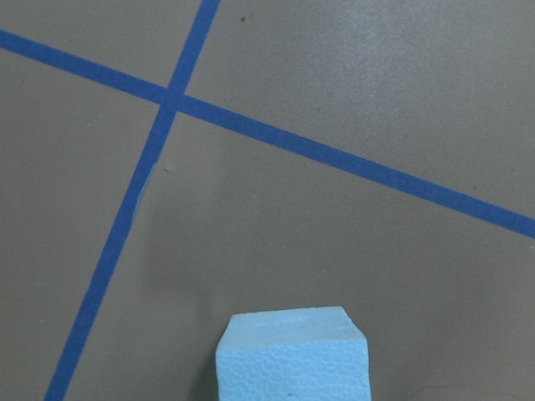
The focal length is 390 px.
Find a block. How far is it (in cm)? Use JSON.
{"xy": [305, 354], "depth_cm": 14.7}
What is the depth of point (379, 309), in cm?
20.9
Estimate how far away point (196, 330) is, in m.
0.209
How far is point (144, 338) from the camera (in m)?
0.209
